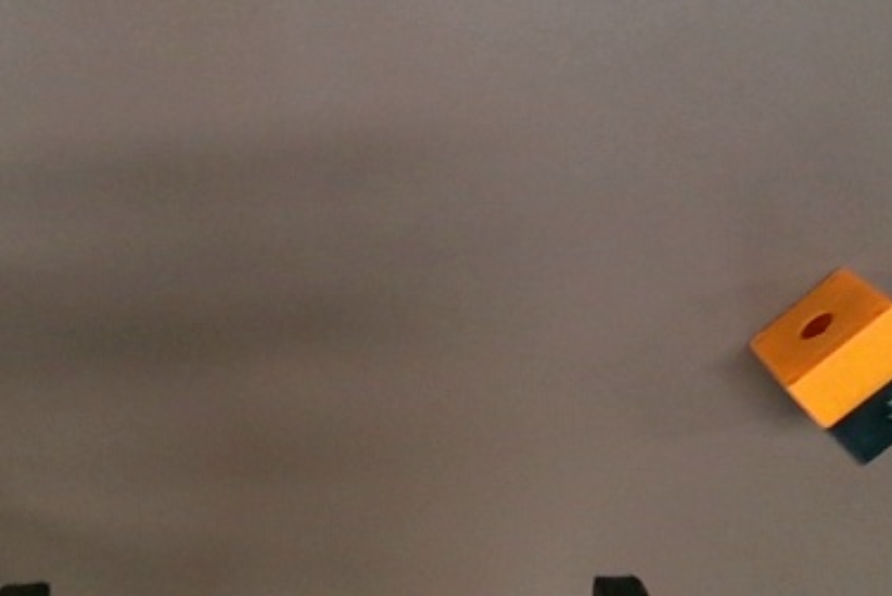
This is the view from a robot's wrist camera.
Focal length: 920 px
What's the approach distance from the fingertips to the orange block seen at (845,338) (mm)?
325
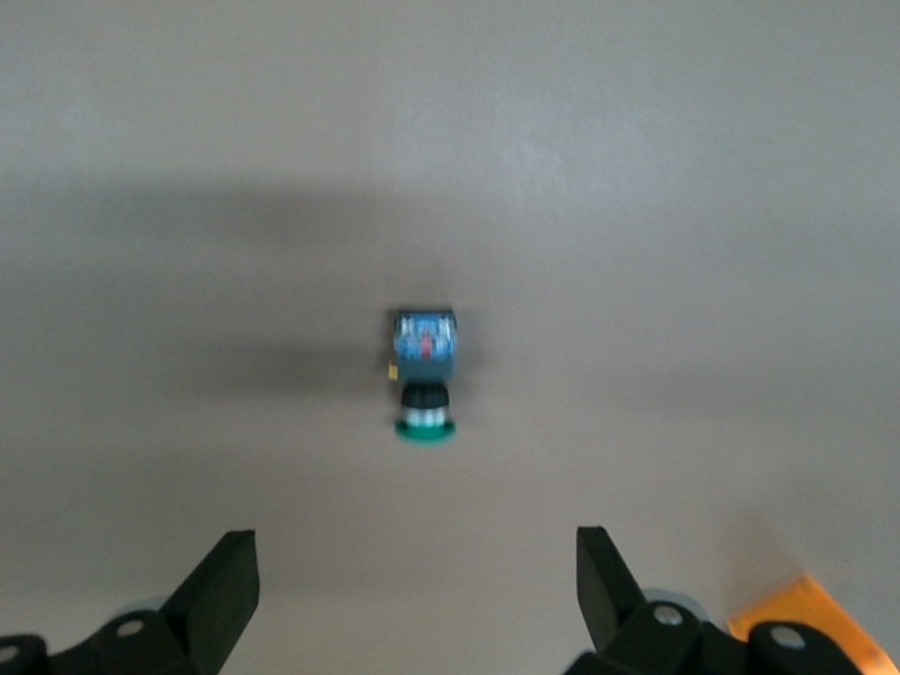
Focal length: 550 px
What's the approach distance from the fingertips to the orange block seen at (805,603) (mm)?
200
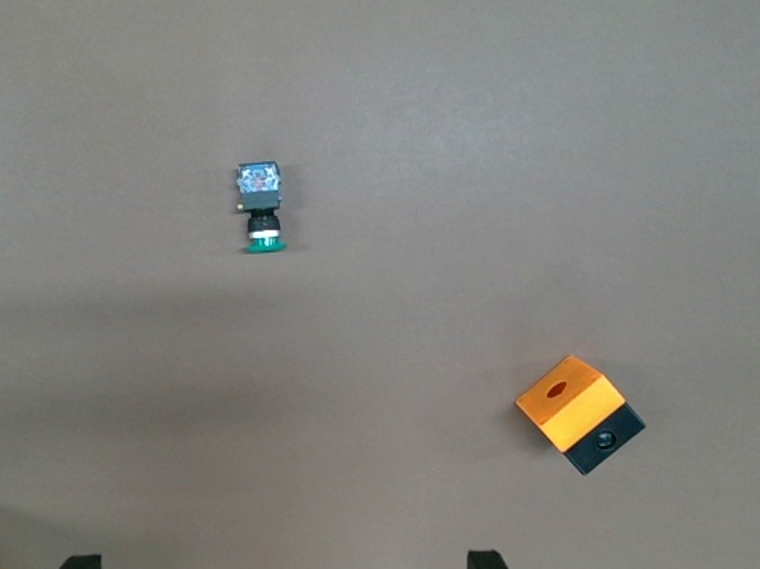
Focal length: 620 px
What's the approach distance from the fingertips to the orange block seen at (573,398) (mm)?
372
